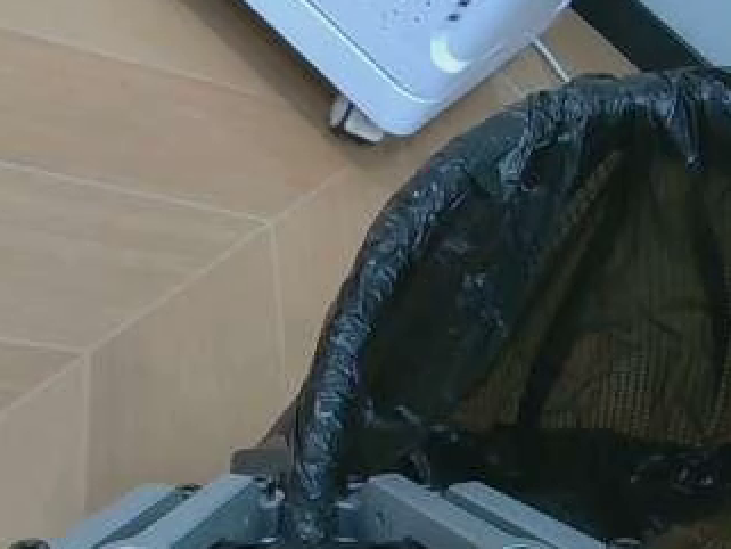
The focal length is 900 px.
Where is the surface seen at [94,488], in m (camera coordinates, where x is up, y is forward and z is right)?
(-0.126, 0.515, -0.160)

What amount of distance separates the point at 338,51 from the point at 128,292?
26.5cm

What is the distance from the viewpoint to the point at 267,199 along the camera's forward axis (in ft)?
2.347

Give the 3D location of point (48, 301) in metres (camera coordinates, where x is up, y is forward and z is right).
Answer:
(-0.018, 0.567, -0.208)

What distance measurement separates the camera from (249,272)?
665 mm

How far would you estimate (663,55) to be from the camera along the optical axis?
3.680ft

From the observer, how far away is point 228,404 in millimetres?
594

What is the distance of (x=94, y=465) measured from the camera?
0.523 m

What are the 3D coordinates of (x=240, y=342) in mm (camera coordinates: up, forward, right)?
(-48, 627, -89)

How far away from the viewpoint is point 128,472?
1.740 feet

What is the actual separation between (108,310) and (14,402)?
0.094m

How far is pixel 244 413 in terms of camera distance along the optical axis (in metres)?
0.597

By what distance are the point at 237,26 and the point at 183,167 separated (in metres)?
0.196

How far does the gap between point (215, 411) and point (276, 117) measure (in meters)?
0.296

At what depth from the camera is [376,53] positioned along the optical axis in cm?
70.2

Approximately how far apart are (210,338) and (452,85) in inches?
10.90

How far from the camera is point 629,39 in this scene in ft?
3.716
